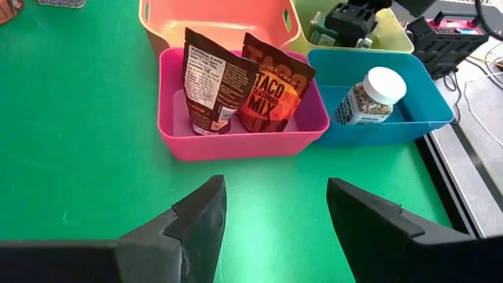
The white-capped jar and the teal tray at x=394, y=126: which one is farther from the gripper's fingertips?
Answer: the teal tray
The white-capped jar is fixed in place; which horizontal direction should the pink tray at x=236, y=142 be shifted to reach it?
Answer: right
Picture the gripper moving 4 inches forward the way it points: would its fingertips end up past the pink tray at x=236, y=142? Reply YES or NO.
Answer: NO
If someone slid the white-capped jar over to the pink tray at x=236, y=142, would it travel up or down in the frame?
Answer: down
